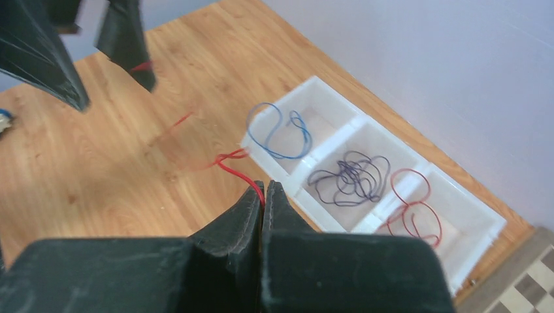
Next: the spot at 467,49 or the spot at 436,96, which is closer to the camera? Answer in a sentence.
For the spot at 467,49 versus the spot at 436,96, closer to the camera is the spot at 467,49.
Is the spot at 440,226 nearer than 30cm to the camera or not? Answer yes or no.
no
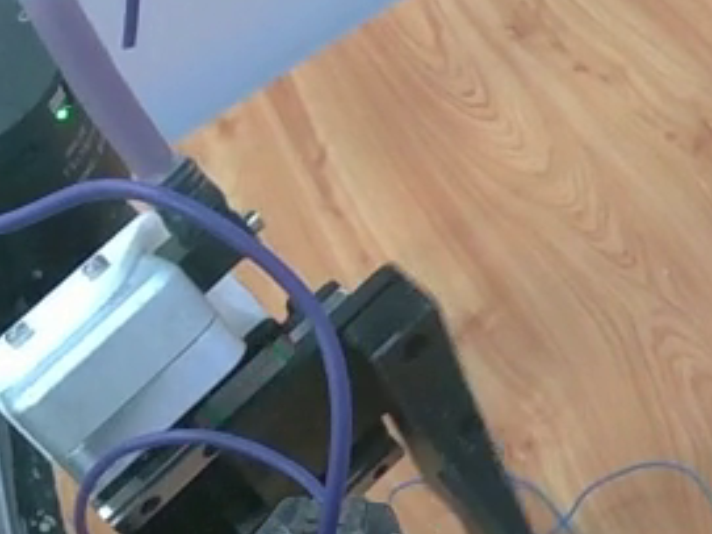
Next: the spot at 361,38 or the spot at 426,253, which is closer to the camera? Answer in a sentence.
For the spot at 361,38 versus the spot at 426,253, closer to the camera is the spot at 426,253.
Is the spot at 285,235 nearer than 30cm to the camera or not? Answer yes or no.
no
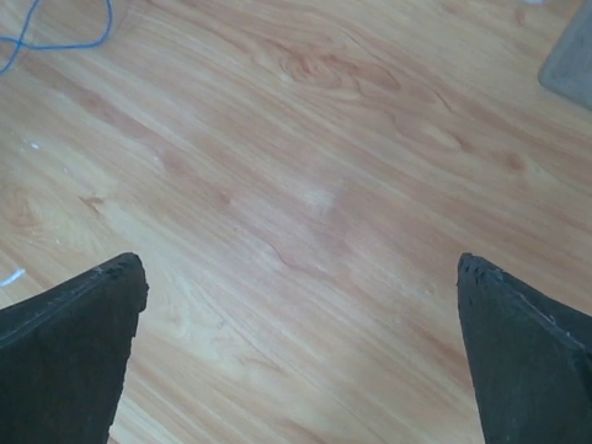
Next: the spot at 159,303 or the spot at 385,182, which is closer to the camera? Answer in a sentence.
For the spot at 159,303 versus the spot at 385,182, closer to the camera is the spot at 385,182.
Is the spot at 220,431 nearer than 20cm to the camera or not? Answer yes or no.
no
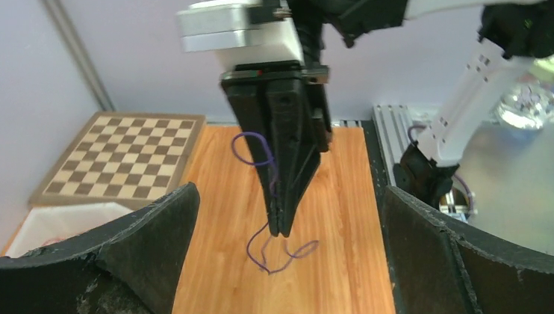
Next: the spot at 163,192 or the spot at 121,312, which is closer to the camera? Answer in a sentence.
For the spot at 163,192 versus the spot at 121,312, closer to the camera is the spot at 121,312.
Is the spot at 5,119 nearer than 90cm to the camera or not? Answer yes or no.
yes
